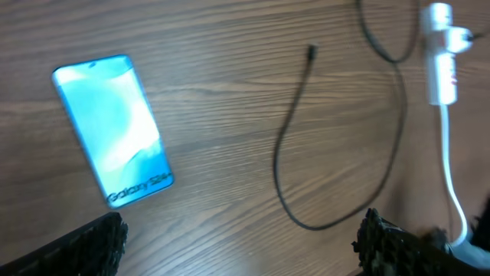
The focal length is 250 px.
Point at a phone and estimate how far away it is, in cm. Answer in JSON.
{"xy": [97, 84], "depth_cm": 25.8}
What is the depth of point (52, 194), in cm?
25.1
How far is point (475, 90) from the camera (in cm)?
63.2
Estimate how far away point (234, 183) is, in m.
0.341
